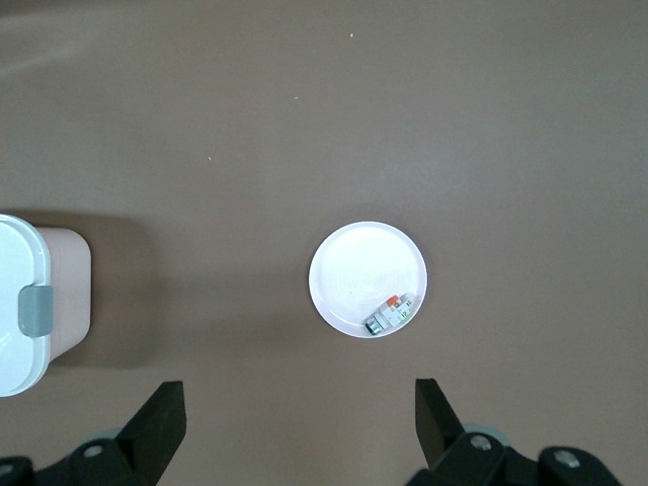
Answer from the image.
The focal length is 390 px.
How far does the camera sit from the pink plate?
0.623 m

How much length does the grey clasp have?
0.066 m

The grey clasp seen at (x=37, y=308) and the pink plate seen at (x=349, y=269): distance?
0.426 m

